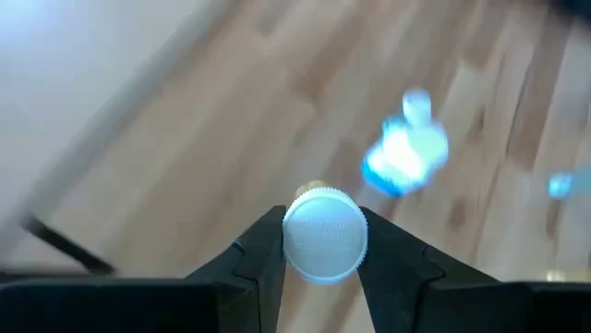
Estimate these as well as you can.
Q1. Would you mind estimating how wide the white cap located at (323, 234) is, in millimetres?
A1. 26 millimetres

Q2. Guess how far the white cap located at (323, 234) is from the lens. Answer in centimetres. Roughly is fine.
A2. 9 centimetres

